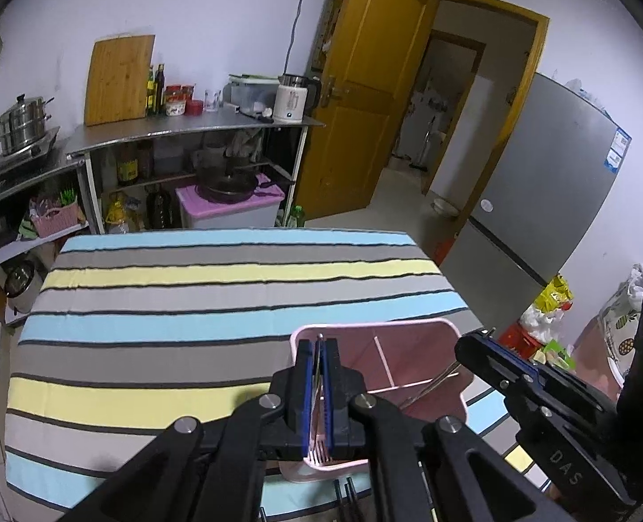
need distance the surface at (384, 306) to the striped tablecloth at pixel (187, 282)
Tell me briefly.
Somewhere around 29.7 cm.
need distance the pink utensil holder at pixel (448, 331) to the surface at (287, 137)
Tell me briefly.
Somewhere around 147.5 cm.
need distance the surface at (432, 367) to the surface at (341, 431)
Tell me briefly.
Somewhere around 19.8 cm.
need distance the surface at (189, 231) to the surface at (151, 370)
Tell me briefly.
Somewhere around 28.2 cm.
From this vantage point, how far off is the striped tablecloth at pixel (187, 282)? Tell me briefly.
Depth: 35.6 cm.
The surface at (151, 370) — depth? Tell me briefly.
It's about 24.3 cm away.
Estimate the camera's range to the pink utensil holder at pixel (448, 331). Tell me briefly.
Approximately 21.9 cm.
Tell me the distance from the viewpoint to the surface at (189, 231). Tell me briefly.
Close to 45.8 cm.
